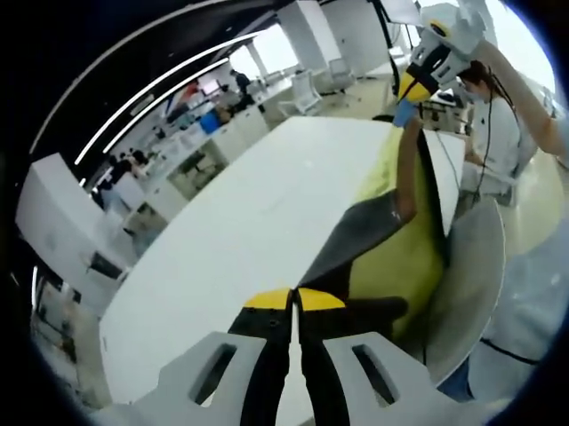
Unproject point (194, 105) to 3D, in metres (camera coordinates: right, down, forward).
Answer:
(-3.521, -3.718, 5.370)

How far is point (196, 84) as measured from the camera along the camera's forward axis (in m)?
5.03

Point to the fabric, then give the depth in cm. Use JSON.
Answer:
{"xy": [409, 182], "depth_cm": 16.3}

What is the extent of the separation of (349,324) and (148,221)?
4277 millimetres

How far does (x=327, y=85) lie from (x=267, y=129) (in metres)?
1.69

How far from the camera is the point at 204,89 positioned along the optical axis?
3.89 metres

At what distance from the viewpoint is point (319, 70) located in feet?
9.43

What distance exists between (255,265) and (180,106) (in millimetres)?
6072

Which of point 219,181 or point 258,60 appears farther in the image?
point 258,60

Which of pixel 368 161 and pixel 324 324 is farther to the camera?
pixel 368 161

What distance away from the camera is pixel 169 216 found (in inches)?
81.72

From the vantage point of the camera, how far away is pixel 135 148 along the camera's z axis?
4.66 m

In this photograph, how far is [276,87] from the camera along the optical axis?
2.93m

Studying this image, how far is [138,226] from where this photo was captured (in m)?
3.11

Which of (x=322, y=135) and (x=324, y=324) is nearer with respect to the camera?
(x=324, y=324)

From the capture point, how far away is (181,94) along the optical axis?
4954 millimetres

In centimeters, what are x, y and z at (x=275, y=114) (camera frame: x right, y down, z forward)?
(-37.7, -209.0, 379.4)

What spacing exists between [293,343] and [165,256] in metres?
0.79
